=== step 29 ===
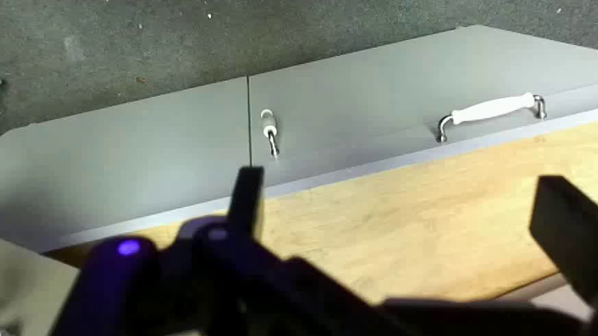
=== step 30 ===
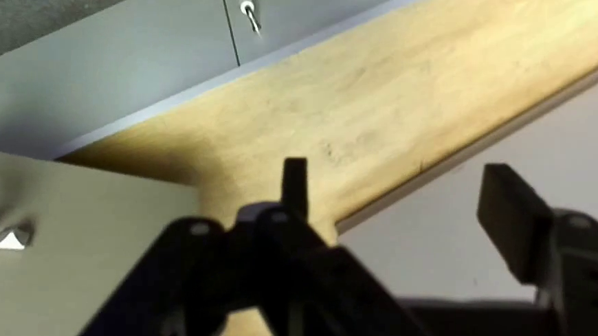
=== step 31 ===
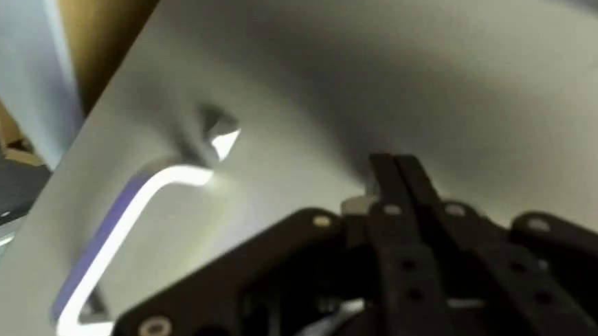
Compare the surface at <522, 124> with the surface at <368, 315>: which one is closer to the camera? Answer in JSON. {"value": "surface at <368, 315>"}
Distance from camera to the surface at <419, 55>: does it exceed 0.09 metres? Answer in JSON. {"value": true}
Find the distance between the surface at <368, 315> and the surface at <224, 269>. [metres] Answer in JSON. {"value_m": 0.03}
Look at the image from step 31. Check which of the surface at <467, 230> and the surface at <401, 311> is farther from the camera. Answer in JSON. {"value": "surface at <467, 230>"}
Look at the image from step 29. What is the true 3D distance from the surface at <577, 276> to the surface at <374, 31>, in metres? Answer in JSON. {"value_m": 1.37}
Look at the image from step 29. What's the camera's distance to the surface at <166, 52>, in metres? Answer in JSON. {"value_m": 1.39}
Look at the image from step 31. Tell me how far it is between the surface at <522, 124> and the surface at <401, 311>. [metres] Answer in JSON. {"value_m": 0.11}
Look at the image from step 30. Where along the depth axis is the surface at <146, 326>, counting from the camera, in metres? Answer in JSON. {"value_m": 0.09}
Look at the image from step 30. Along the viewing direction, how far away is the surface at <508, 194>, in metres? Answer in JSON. {"value_m": 0.14}
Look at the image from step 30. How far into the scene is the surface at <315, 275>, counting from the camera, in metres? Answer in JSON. {"value_m": 0.10}
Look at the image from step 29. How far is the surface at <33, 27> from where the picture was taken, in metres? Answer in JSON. {"value_m": 1.33}
